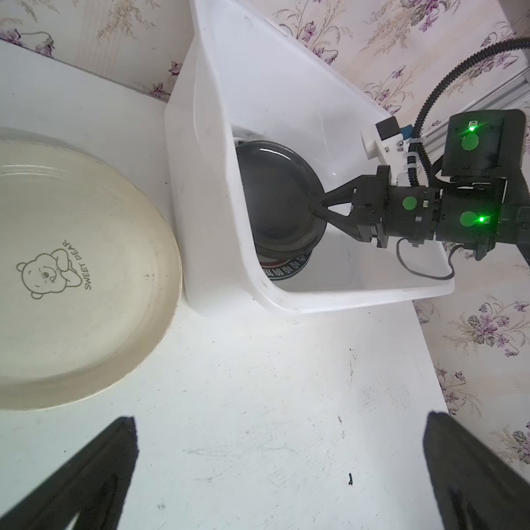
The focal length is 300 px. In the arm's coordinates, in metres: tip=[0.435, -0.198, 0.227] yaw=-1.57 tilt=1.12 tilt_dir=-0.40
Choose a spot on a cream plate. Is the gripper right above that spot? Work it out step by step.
Cream plate: at (17, 270)
Spot straight below the gripper: (111, 438)
Offset right in the picture ≈ -0.096 m
Offset up in the picture ≈ 0.107 m
Picture right, in the arm's axes = (cos(yaw), sin(yaw)) = (cos(-1.57), sin(-1.57)) = (0.001, -1.000)
Picture up, in the arm's axes = (-sin(yaw), cos(yaw)) = (1.000, 0.001)
Move = offset right × picture right + offset up × picture up = -0.096 × (0.001, -1.000) + 0.107 × (1.000, 0.001) = (0.107, 0.096) m
Target = tip + move = (0.435, -0.198) + (0.107, 0.096) = (0.542, -0.102) m
Length of the move = √(0.107² + 0.096²) = 0.144 m
Lined up (within 0.02 m)? 0.144 ≥ 0.02, so no
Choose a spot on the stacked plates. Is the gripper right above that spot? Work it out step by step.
Stacked plates: at (287, 268)
Spot straight below the gripper: (111, 438)
Offset right in the picture ≈ 0.145 m
Offset up in the picture ≈ 0.171 m
Picture right, in the arm's axes = (cos(yaw), sin(yaw)) = (cos(-1.57), sin(-1.57)) = (0.001, -1.000)
Picture up, in the arm's axes = (-sin(yaw), cos(yaw)) = (1.000, 0.001)
Move = offset right × picture right + offset up × picture up = 0.145 × (0.001, -1.000) + 0.171 × (1.000, 0.001) = (0.171, -0.145) m
Target = tip + move = (0.435, -0.198) + (0.171, -0.145) = (0.606, -0.343) m
Length of the move = √(0.171² + (-0.145)²) = 0.224 m
Lined up (within 0.02 m)? 0.224 ≥ 0.02, so no
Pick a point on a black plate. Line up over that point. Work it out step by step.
Black plate: at (278, 197)
Spot straight below the gripper: (111, 438)
Offset right in the picture ≈ 0.121 m
Offset up in the picture ≈ 0.257 m
Picture right, in the arm's axes = (cos(yaw), sin(yaw)) = (cos(-1.57), sin(-1.57)) = (0.001, -1.000)
Picture up, in the arm's axes = (-sin(yaw), cos(yaw)) = (1.000, 0.001)
Move = offset right × picture right + offset up × picture up = 0.121 × (0.001, -1.000) + 0.257 × (1.000, 0.001) = (0.257, -0.121) m
Target = tip + move = (0.435, -0.198) + (0.257, -0.121) = (0.692, -0.319) m
Length of the move = √(0.257² + (-0.121)²) = 0.284 m
Already lined up (within 0.02 m)? 0.284 ≥ 0.02, so no
